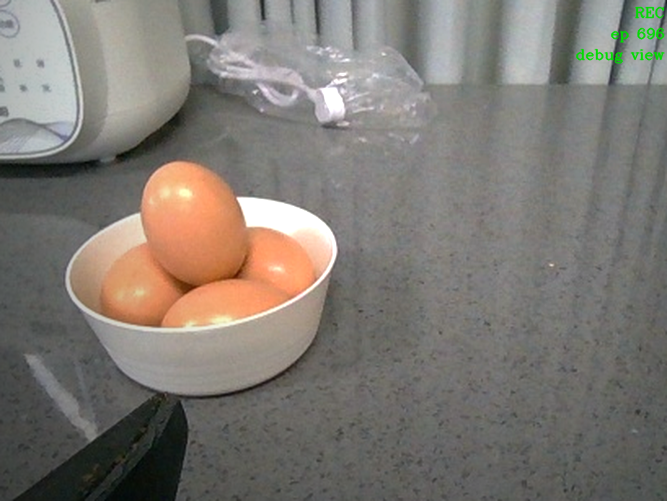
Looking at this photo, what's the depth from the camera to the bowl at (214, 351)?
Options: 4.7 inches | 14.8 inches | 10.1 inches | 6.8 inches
10.1 inches
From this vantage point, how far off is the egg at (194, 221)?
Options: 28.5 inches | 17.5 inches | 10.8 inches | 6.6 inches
10.8 inches
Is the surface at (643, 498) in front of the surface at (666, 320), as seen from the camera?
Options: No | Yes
Yes
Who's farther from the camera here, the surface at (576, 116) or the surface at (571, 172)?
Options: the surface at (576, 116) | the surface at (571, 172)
the surface at (576, 116)
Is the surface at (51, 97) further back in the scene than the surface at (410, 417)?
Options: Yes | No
Yes
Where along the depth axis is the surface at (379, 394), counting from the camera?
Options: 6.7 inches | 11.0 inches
11.0 inches
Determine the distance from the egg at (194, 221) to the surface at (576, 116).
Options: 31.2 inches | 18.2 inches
18.2 inches
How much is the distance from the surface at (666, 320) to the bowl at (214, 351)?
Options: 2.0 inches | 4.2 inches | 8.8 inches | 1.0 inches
8.8 inches
